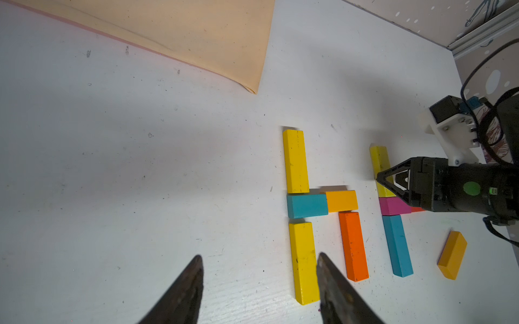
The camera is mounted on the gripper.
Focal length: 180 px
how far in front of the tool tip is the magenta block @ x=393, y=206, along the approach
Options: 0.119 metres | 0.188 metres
0.188 metres

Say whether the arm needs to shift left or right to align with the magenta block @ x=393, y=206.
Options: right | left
right

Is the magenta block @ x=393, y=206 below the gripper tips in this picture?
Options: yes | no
no

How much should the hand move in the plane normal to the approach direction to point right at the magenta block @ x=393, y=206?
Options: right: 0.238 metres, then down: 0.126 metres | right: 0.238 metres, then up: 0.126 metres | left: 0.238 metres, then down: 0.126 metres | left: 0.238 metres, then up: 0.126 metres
right: 0.238 metres, then down: 0.126 metres

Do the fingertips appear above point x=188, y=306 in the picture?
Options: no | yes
yes

